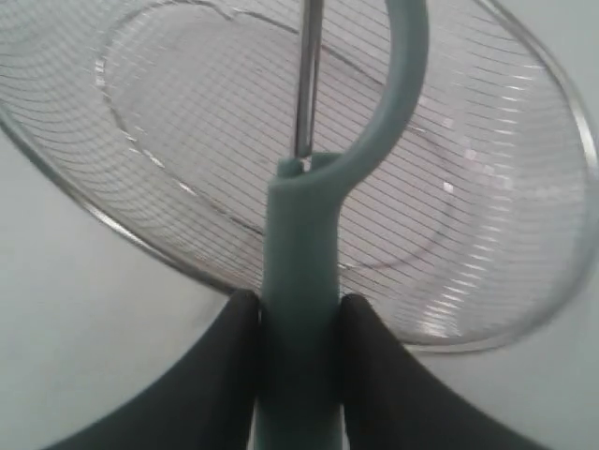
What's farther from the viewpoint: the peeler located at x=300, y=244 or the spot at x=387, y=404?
The peeler located at x=300, y=244.
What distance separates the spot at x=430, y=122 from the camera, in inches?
11.0 in.
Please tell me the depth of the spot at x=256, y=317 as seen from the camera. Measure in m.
0.110 m.
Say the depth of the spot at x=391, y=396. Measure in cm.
7.3 cm.
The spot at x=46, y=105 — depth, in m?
0.238 m.
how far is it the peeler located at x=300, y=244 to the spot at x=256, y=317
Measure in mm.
21 mm.
